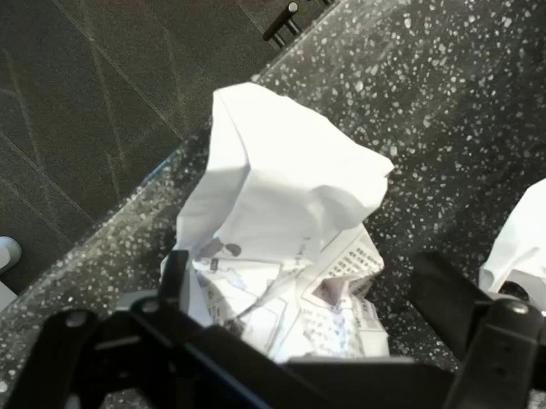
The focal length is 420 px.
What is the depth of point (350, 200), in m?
0.143
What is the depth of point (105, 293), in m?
0.185
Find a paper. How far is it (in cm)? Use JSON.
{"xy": [273, 234], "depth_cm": 15.2}
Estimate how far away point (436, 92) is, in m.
0.178
